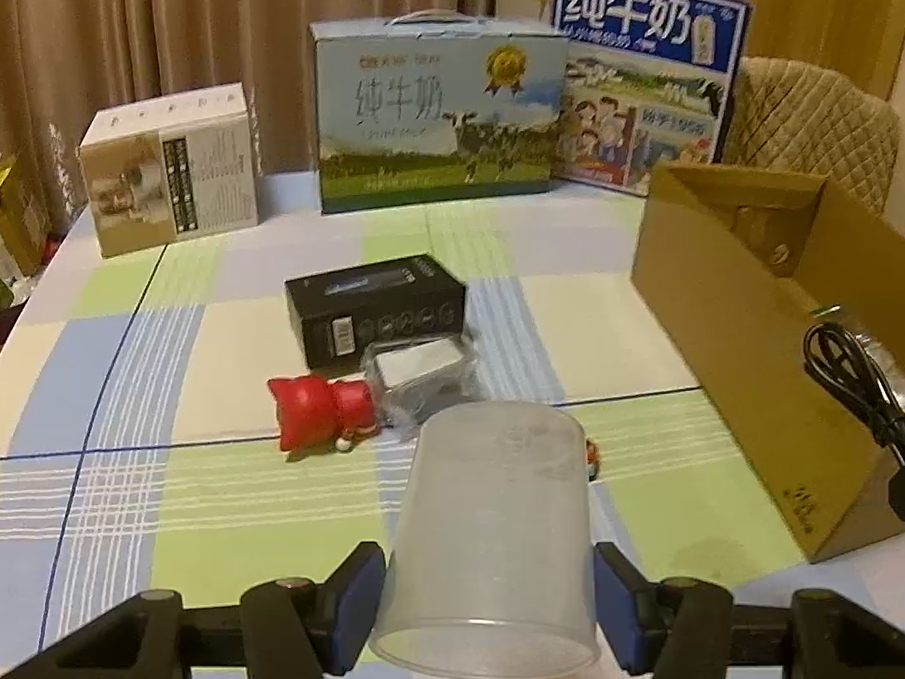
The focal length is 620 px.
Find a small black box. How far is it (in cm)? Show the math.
Position in the image: (342, 310)
Endpoints: (296, 328), (465, 293)
Size in the image = √((465 - 296)² + (328 - 293)²) = 173 px
Real size ≈ 13.2 cm
Depth = focal length × real size / size in the image = 620 × 13.2 / 173 = 47.3 cm
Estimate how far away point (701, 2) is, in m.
0.57
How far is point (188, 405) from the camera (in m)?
0.43
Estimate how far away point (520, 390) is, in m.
0.47
